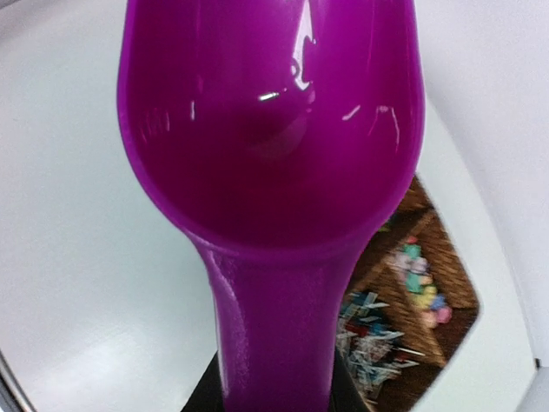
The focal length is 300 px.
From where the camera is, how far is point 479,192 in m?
0.44

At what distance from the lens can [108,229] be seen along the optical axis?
255 mm

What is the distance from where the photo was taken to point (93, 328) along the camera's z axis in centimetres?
22.7

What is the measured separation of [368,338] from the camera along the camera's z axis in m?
0.29

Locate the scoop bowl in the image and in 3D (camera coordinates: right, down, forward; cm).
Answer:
(274, 127), at (0.0, -2.3, 8.5)

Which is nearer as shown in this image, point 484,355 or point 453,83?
point 484,355

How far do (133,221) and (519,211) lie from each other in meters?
0.62

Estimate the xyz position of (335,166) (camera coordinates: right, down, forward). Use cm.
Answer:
(1.6, -1.0, 7.6)

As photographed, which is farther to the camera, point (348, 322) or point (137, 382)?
point (348, 322)

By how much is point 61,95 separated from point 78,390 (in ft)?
1.04

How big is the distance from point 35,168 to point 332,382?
329 mm

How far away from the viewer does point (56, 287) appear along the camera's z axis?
225 mm

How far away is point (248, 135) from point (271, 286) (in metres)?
0.05

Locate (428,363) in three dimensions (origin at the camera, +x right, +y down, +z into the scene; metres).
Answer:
(0.176, 0.178, 0.276)

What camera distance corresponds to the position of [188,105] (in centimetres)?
7.7

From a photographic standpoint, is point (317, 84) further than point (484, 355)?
No

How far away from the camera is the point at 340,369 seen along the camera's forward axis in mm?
73

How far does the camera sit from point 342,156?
7.7 cm

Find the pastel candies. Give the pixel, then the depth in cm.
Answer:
[415, 282], 31.5 cm
